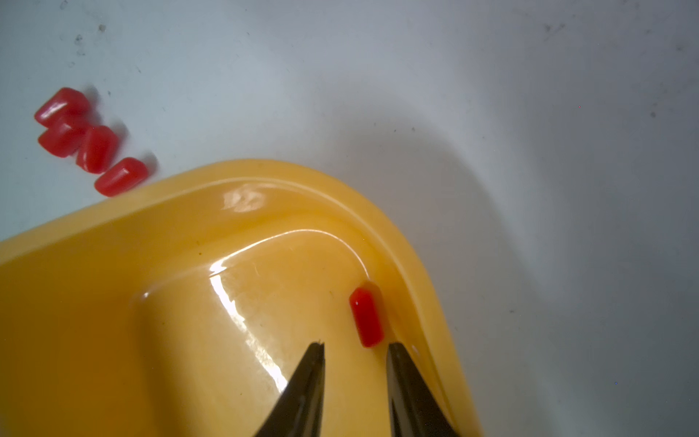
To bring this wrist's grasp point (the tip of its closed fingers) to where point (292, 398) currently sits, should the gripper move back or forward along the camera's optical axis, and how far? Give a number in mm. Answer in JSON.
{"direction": "back", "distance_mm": 28}

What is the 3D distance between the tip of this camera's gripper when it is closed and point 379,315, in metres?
0.023

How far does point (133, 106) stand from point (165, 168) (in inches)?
1.49

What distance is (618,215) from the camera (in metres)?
0.117

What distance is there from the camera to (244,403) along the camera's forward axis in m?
0.119

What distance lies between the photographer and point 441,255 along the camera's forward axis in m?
0.121

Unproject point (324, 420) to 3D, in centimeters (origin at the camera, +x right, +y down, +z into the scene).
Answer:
(-1.2, 9.2, 11.8)

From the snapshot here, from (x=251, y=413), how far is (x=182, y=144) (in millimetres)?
132

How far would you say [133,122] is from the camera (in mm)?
134

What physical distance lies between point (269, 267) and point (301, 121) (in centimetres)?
7.1

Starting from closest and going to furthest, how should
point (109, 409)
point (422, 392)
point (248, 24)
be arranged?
point (422, 392) → point (109, 409) → point (248, 24)

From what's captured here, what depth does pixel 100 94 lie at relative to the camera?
0.444 ft

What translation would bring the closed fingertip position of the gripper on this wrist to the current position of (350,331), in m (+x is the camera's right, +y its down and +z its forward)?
(-0.001, -0.001, 0.020)

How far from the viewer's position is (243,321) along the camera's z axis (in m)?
0.119

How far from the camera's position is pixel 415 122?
4.89 inches

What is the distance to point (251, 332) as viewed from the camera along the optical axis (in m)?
0.119

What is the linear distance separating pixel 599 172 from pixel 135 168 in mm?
231

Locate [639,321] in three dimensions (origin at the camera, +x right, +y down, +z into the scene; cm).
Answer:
(13.6, 4.6, 11.5)

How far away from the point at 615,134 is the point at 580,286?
71 millimetres

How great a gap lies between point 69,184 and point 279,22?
14.2 centimetres

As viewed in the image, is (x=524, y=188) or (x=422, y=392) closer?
(x=422, y=392)

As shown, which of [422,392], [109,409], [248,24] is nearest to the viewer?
[422,392]

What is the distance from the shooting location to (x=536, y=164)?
0.120 metres

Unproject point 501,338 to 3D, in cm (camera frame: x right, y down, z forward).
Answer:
(7.2, 5.5, 11.8)

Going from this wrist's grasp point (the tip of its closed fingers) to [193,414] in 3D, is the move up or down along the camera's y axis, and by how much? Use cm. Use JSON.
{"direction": "down", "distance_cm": 3.8}

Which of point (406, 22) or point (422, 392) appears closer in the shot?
point (422, 392)

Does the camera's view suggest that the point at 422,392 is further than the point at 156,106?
No
